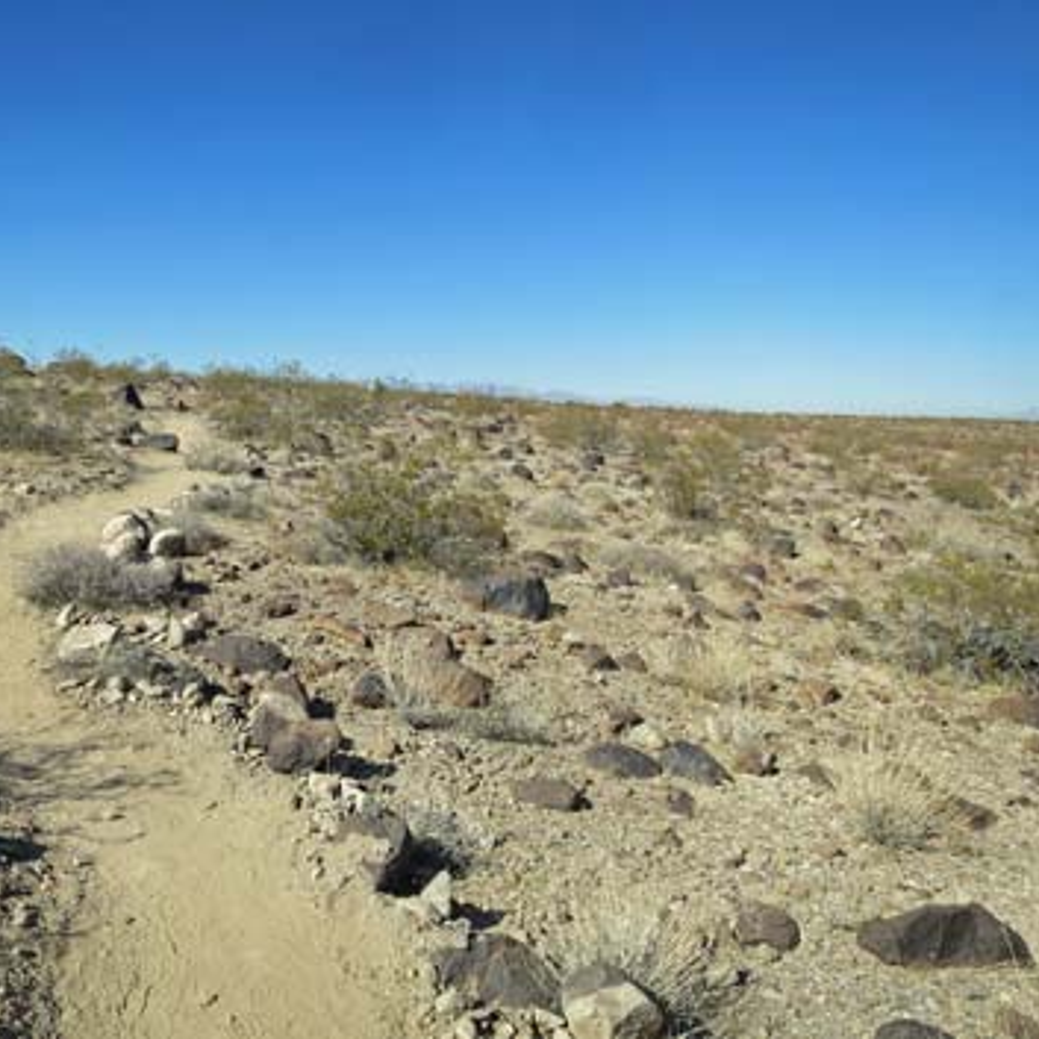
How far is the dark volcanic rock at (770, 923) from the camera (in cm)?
421.9
